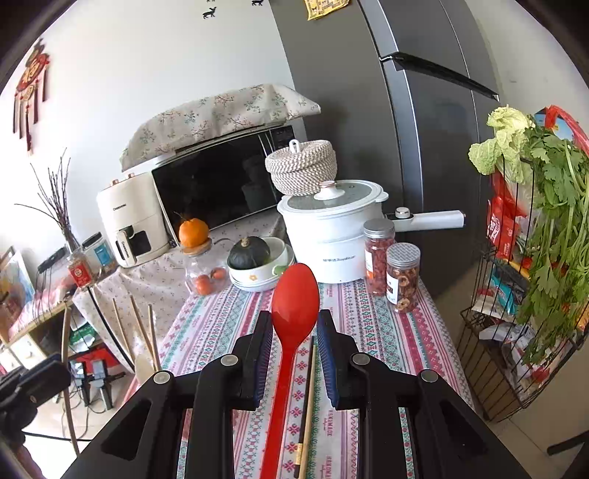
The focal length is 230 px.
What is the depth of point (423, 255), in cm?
59.5
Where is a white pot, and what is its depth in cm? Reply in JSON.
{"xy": [324, 223], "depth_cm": 40.2}
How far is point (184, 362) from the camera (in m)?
0.377
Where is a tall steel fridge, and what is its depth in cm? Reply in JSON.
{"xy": [399, 77], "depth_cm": 36.3}
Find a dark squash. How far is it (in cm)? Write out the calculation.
Pixel: (250, 251)
Edge pixels: (228, 258), (269, 247)
Size in pixels = √((269 − 228)² + (258 − 247)²) = 42 px
Physical size ≈ 10.1 cm
Distance = focal length × physical size / size in pixels = 230 × 10.1 / 42 = 55.3 cm
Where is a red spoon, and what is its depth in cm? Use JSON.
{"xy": [295, 300], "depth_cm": 12.0}
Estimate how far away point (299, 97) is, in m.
0.532
